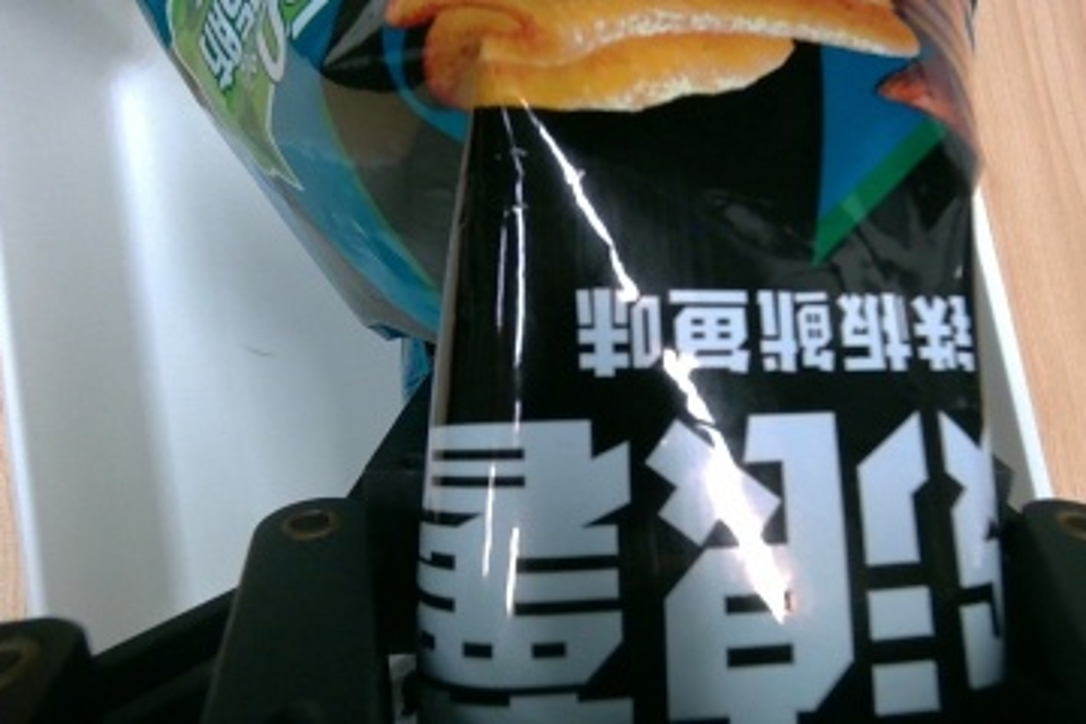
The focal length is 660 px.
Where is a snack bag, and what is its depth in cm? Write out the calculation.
Position in the image: (710, 532)
Opposite edges: (434, 372), (977, 346)
Apparent size = √((977 - 434)² + (372 - 346)²) = 544 px
True size ≈ 5.2 cm
Distance from the camera = focal length · true size / apparent size = 660 · 5.2 / 544 = 6.3 cm
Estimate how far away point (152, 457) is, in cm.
16.3
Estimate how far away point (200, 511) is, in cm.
16.5
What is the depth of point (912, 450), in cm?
6.1
